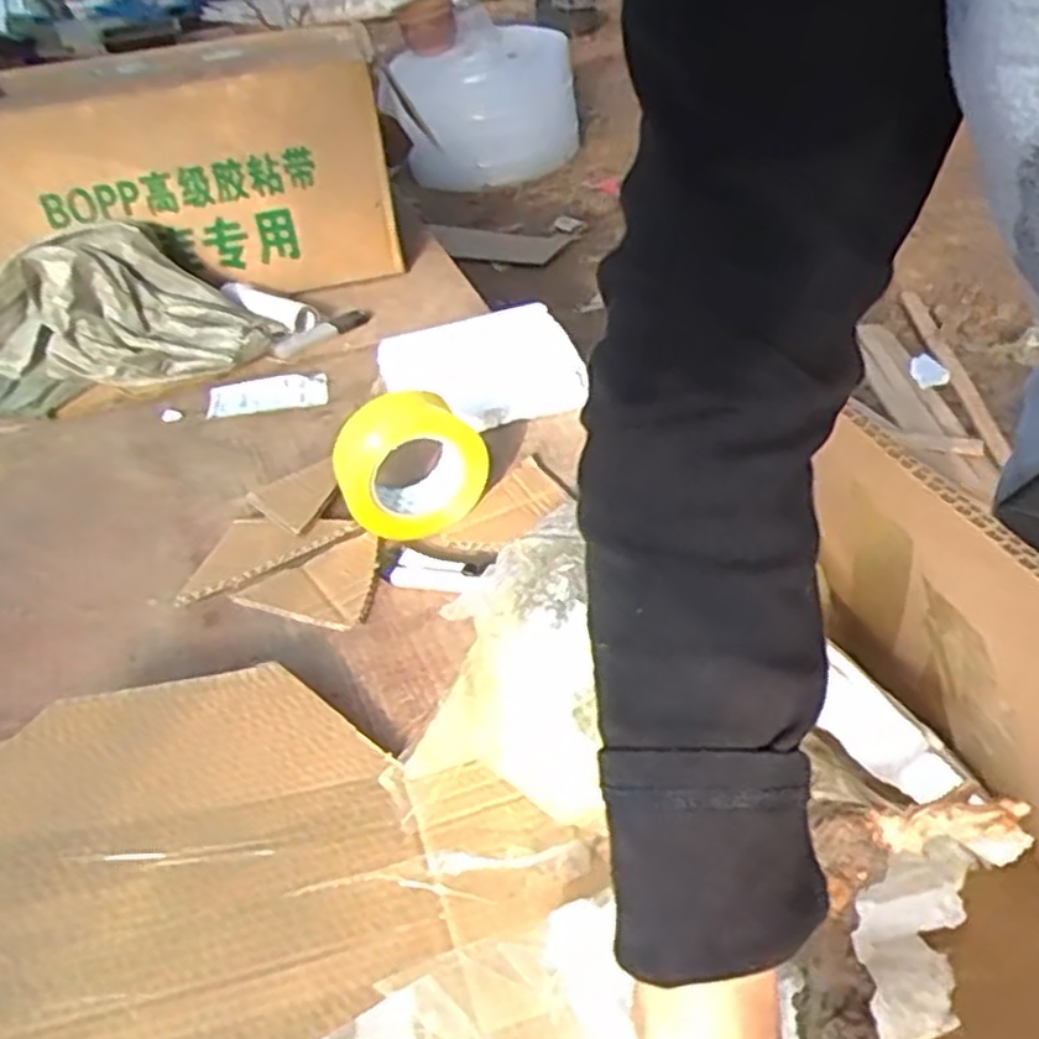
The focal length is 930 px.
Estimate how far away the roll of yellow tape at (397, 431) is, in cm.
80.4
